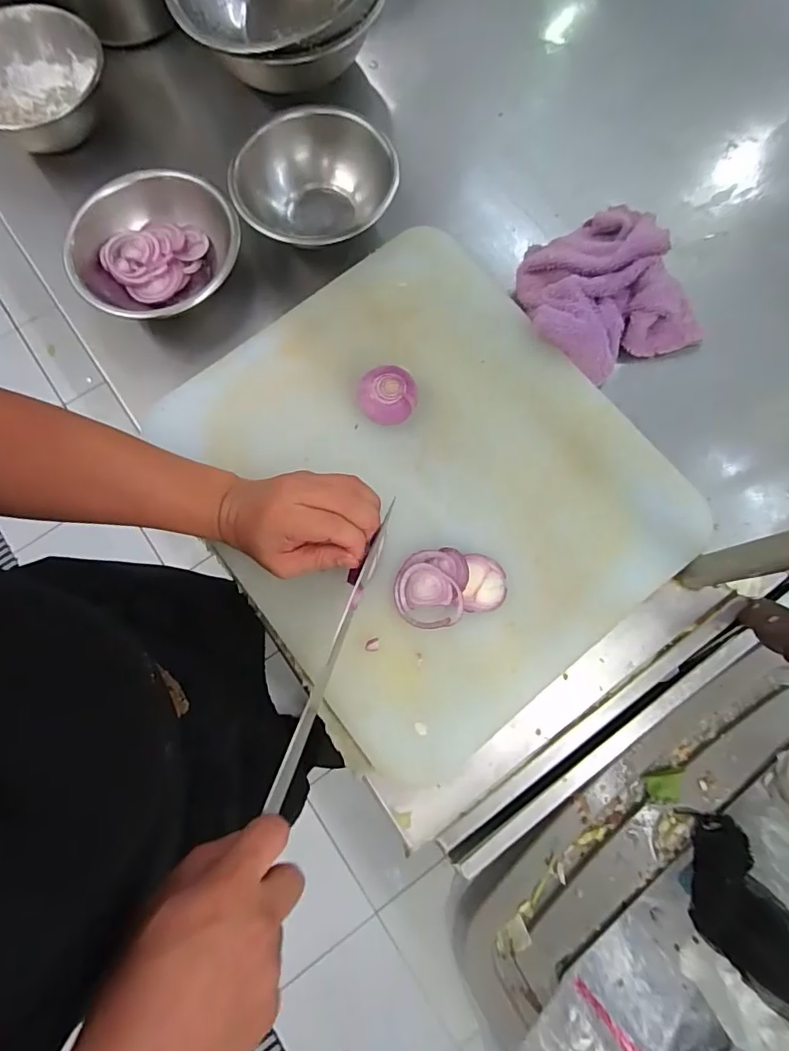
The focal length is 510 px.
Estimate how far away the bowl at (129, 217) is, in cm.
47.5
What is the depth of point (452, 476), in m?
0.411
